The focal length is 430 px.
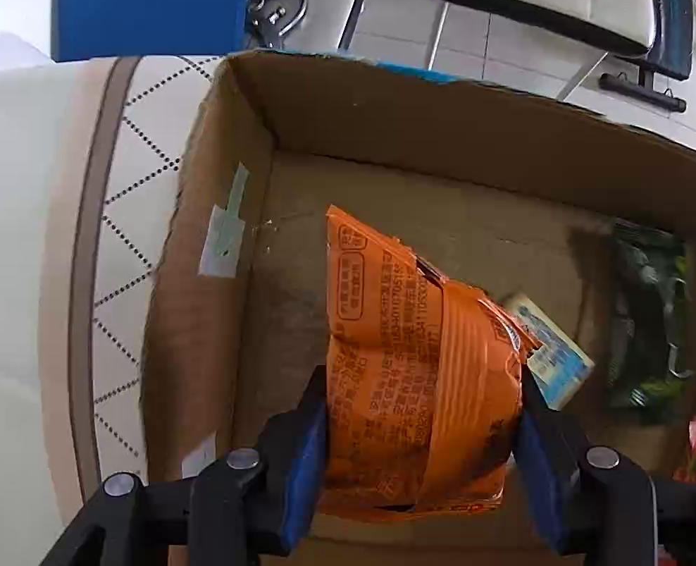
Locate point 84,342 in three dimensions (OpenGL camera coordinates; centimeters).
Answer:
(-18.8, -4.3, -26.0)

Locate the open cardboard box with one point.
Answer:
[344,114]

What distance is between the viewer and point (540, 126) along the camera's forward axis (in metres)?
0.147

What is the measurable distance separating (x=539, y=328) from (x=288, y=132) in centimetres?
16.2

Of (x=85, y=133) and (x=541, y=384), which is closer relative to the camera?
(x=541, y=384)

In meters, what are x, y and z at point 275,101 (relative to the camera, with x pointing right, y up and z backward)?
(-0.033, 0.076, -0.171)

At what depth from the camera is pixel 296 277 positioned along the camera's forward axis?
0.244 metres

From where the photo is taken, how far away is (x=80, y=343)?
260 millimetres

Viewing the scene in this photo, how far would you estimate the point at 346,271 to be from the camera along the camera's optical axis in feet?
0.333

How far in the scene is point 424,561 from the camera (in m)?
0.232

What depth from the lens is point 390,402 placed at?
0.098 meters

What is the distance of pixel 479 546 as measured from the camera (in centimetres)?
24.7

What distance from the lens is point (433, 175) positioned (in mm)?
238

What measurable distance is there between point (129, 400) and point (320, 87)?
234 millimetres

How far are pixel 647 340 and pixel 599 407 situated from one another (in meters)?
0.070

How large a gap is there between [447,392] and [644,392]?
175mm

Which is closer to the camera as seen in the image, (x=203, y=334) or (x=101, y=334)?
(x=203, y=334)

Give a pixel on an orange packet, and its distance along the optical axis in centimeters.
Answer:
(415,382), 9.8 centimeters

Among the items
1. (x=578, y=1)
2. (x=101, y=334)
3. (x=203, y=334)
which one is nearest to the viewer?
(x=203, y=334)

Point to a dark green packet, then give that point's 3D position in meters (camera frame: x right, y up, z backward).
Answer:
(651,318), at (0.164, -0.022, -0.192)
